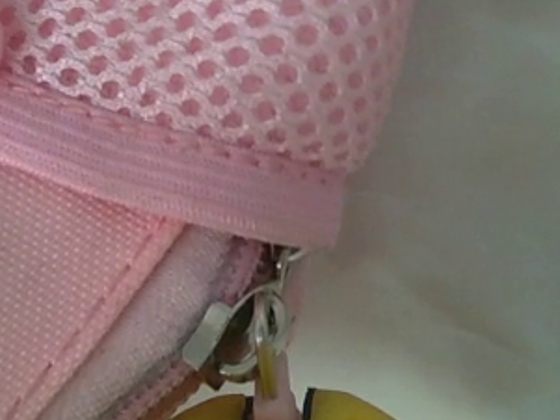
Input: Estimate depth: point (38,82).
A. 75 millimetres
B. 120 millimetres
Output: A. 75 millimetres
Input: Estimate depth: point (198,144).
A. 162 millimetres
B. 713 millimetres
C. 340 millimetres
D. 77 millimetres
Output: D. 77 millimetres
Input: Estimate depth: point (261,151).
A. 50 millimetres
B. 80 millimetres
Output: B. 80 millimetres
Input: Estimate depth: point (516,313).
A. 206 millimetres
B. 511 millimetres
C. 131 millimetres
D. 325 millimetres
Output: C. 131 millimetres
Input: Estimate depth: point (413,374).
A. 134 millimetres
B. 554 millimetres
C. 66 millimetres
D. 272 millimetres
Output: A. 134 millimetres
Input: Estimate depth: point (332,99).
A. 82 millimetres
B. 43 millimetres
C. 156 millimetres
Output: A. 82 millimetres
